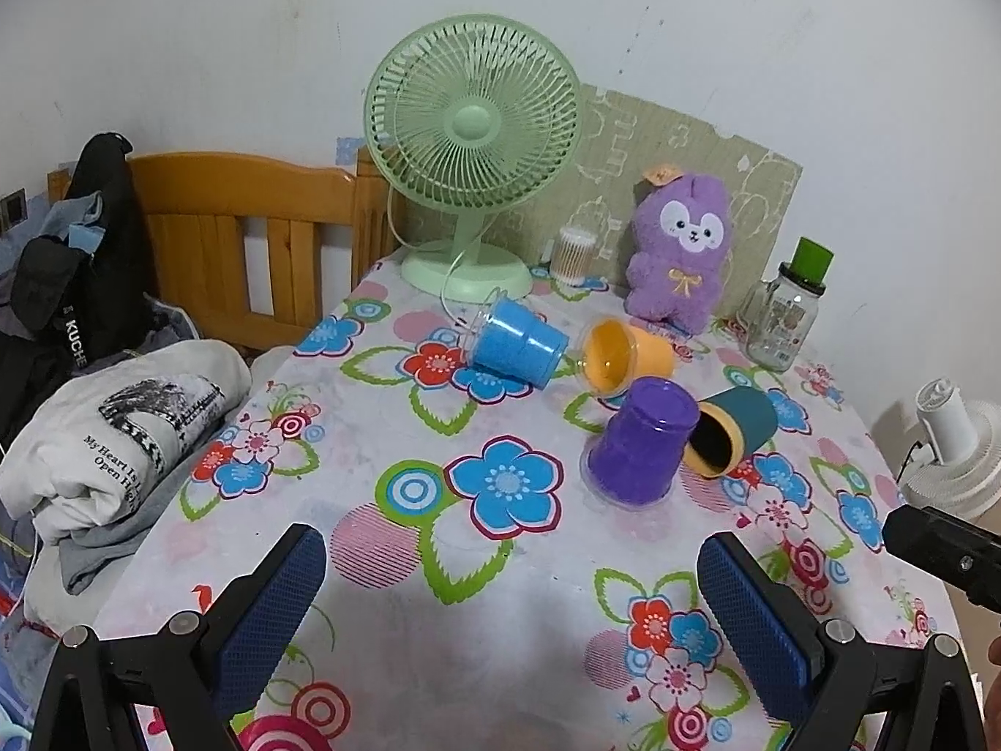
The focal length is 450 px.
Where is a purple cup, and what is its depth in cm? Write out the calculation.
Location: (632, 465)
Edge pixels: (612, 501), (671, 381)
Apparent size = sqrt((671 - 612)^2 + (501 - 381)^2) = 134 px
Actual size: about 9.7 cm
Distance from the camera = focal length * actual size / apparent size = 450 * 9.7 / 134 = 32.6 cm
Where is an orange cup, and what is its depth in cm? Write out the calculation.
Location: (615, 353)
Edge pixels: (577, 367), (664, 338)
Apparent size = sqrt((664 - 577)^2 + (367 - 338)^2) = 92 px
Actual size: about 9.2 cm
Distance from the camera = focal length * actual size / apparent size = 450 * 9.2 / 92 = 45.0 cm
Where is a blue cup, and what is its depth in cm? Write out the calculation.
Location: (510, 342)
Edge pixels: (473, 322), (557, 364)
Apparent size = sqrt((557 - 473)^2 + (364 - 322)^2) = 94 px
Actual size: about 8.1 cm
Distance from the camera = focal length * actual size / apparent size = 450 * 8.1 / 94 = 38.8 cm
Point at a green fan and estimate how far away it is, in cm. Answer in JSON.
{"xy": [473, 121], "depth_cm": 35.9}
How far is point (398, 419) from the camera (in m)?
0.350
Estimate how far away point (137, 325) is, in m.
0.638
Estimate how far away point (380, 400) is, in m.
0.363
